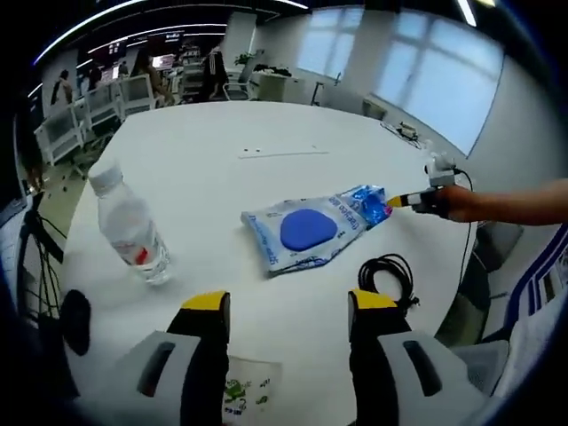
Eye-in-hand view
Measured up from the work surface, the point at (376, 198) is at 0.9 in.
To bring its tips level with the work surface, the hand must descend 4.7 in.
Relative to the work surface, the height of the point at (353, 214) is 1.0 in.
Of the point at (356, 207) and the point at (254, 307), the point at (356, 207) is higher.
